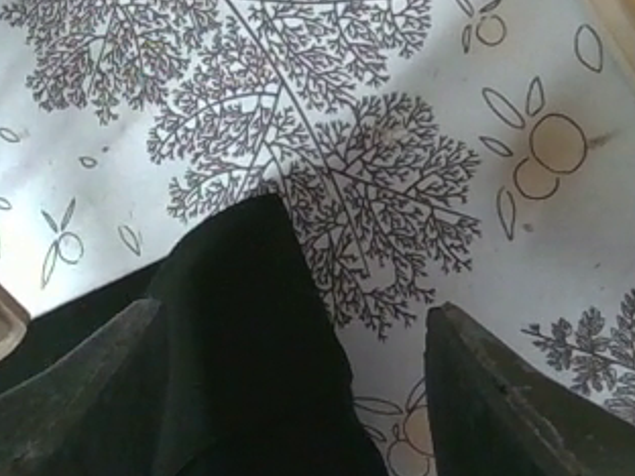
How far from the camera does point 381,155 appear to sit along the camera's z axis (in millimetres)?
171

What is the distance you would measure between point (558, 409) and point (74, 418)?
0.052 meters

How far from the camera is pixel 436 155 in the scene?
16.8 centimetres

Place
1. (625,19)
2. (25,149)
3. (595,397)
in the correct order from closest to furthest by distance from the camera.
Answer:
(625,19), (595,397), (25,149)

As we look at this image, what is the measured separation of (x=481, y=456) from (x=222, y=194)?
96mm

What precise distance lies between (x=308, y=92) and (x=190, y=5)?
32mm

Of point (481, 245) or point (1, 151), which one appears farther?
point (1, 151)

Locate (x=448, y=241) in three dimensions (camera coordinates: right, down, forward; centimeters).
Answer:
(2.5, 0.0, 16.9)

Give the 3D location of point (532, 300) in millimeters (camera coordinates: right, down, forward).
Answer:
(40, 11, 165)

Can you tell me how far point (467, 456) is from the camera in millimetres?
110

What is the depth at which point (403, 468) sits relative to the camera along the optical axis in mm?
174

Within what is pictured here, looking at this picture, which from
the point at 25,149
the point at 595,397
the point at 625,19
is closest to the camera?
the point at 625,19

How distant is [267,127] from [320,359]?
0.047m

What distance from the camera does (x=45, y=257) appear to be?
7.67 inches

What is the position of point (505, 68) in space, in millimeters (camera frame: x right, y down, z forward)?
(35, -32, 164)

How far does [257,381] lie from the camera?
17.5 centimetres

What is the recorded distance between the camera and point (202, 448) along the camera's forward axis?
0.176 m

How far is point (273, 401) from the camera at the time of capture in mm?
174

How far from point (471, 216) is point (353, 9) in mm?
46

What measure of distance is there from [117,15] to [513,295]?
10.1cm

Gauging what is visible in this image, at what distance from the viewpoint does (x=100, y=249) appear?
7.51 inches

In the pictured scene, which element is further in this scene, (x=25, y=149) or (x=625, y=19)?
(x=25, y=149)

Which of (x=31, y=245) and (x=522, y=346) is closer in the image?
(x=522, y=346)
